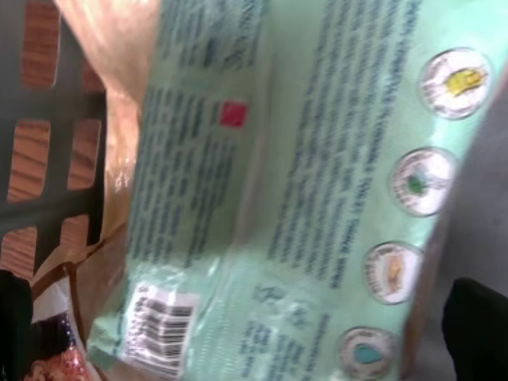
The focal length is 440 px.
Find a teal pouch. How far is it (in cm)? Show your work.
Location: (340, 40)
Opposite edges: (142, 118), (452, 181)
Size in pixels = sqrt((452 - 142)^2 + (181 - 118)^2) = 316 px
Actual size: about 6.6 cm
Depth = focal length * actual size / size in pixels = 440 * 6.6 / 316 = 9.2 cm
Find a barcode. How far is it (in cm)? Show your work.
Location: (162, 309)
Opposite edges: (129, 325), (187, 339)
Size in pixels = sqrt((187 - 129)^2 + (339 - 325)^2) = 60 px
Actual size: about 1.5 cm
Depth = focal length * actual size / size in pixels = 440 * 1.5 / 60 = 11.0 cm
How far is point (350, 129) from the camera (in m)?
0.09
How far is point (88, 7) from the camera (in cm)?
11.9
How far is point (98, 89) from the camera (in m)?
0.15
